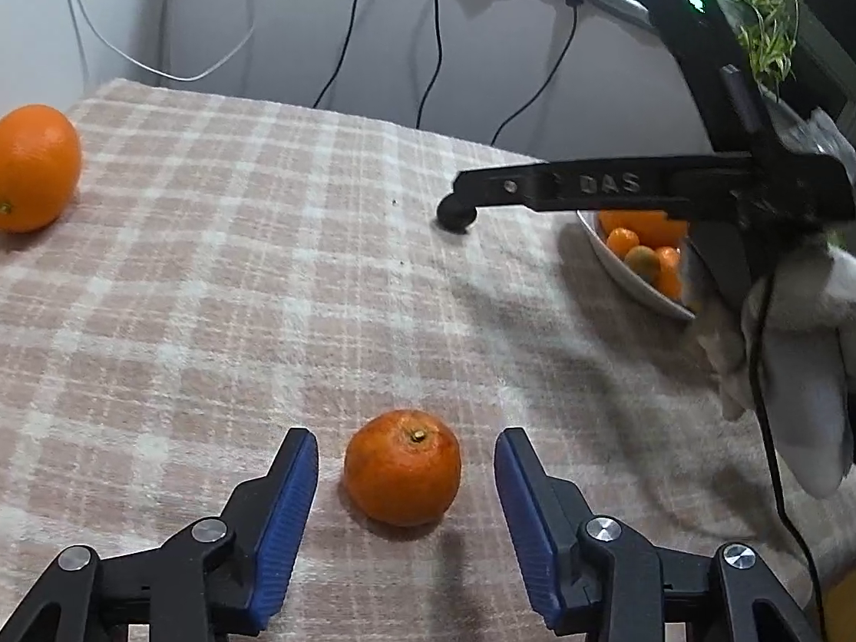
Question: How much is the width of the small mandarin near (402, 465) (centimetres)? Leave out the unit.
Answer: 3.7

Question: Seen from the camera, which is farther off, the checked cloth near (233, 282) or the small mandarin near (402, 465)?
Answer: checked cloth

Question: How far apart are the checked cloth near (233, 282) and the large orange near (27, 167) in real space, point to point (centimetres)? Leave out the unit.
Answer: 12.5

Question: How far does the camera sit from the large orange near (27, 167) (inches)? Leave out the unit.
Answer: 6.5

